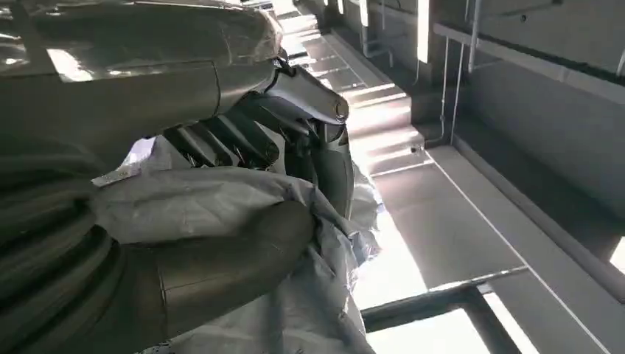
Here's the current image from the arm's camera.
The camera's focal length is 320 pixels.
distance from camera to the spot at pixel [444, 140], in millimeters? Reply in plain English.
The estimated depth of the spot at pixel [444, 140] from the camera is 3707 millimeters.
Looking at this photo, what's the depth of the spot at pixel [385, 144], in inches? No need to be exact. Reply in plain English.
Seen from the camera, the spot at pixel [385, 144] lies at a depth of 145 inches.
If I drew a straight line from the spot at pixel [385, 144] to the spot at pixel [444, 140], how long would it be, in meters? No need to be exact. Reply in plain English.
In the real scene, the spot at pixel [385, 144] and the spot at pixel [444, 140] are separated by 0.71 meters, point to point.
